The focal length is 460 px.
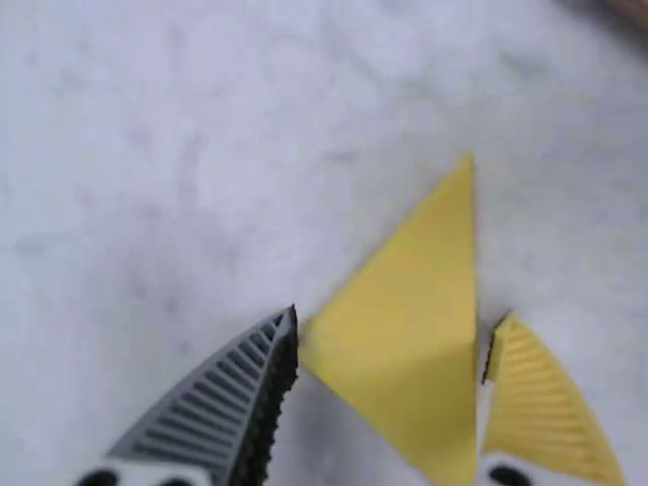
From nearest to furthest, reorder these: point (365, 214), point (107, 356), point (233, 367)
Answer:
point (233, 367) < point (365, 214) < point (107, 356)

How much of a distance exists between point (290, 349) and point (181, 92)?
7.2 cm

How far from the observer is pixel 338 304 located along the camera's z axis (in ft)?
0.403

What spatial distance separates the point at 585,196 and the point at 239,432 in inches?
3.70

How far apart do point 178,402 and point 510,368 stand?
0.070 m

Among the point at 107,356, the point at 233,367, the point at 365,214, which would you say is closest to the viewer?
the point at 233,367

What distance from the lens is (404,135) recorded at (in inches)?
4.45

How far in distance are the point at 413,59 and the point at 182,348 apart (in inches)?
4.13

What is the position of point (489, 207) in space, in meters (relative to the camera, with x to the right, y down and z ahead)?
(0.041, -0.009, 0.114)

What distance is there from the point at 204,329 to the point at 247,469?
0.061 meters

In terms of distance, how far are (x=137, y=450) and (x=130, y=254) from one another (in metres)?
0.069

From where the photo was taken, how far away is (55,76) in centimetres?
12.5

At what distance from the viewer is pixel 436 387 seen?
0.397 feet

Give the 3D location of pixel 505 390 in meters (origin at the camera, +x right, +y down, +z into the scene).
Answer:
(0.037, 0.030, 0.094)

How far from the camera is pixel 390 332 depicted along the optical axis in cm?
12.0

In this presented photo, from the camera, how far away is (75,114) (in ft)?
0.415

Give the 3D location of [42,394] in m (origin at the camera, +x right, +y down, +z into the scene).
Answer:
(-0.096, 0.051, 0.156)

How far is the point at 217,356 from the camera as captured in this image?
0.336 feet

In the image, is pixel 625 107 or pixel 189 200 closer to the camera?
pixel 625 107

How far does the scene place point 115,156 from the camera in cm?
12.8

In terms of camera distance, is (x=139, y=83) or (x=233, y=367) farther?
(x=139, y=83)

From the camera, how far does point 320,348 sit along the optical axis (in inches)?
4.95

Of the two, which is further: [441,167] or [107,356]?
[107,356]
